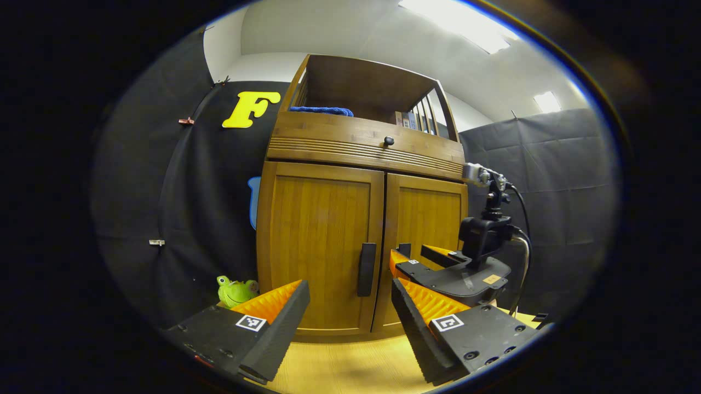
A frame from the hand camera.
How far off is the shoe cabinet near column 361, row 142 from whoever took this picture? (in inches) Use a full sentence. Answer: The depth of the shoe cabinet near column 361, row 142 is 15.9 in.
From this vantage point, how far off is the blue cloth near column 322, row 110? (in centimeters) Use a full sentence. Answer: Measured from the camera, the blue cloth near column 322, row 110 is 43.9 cm away.
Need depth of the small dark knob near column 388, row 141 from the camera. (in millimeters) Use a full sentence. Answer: The distance from the camera to the small dark knob near column 388, row 141 is 396 mm.
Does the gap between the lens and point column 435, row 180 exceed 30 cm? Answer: Yes
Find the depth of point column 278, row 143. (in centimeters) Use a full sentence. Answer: In camera coordinates, point column 278, row 143 has a depth of 36.1 cm.
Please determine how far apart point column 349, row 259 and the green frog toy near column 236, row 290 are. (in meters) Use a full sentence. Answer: distance from point column 349, row 259 to the green frog toy near column 236, row 290 is roughly 0.372 m
